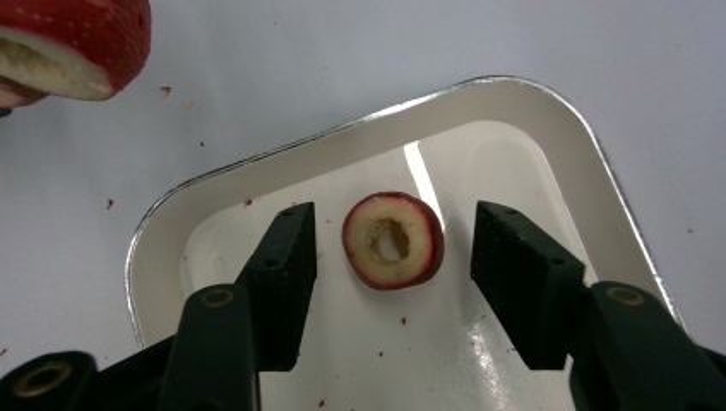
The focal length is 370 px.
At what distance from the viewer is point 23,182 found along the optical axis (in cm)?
14.0

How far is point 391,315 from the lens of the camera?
0.12m

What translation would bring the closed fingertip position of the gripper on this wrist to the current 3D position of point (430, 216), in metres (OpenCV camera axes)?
(0.011, -0.003, -0.005)

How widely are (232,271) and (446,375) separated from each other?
80 mm

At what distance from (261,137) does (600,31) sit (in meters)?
0.13

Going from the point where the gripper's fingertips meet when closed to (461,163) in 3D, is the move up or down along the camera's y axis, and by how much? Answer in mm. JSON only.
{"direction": "up", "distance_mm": 21}

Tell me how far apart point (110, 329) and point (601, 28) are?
8.17 inches

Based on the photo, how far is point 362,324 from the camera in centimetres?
12.3

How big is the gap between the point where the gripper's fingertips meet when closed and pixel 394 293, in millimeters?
26

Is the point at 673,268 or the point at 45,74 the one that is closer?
the point at 45,74

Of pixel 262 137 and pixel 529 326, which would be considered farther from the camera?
pixel 262 137

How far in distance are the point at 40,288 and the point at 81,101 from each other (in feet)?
0.23

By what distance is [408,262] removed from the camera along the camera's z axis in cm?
10.5

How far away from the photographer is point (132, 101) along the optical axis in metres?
0.14

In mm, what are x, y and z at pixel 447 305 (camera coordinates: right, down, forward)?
(28, 33, 123)

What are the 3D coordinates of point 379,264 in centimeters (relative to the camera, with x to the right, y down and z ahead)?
(0.5, 1.7, 10.7)

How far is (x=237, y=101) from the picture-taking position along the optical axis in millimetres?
139

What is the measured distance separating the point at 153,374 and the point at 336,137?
0.264ft

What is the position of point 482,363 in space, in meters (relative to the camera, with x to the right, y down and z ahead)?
(0.039, 0.051, 0.120)

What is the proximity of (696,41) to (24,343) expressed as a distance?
0.26 m

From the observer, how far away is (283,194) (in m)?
0.13

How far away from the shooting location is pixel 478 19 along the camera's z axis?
0.451ft

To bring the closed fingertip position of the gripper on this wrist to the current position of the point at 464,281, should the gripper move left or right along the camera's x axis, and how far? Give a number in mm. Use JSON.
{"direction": "right", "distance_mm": 25}

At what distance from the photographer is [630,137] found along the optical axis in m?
0.13

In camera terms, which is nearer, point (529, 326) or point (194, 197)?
point (529, 326)
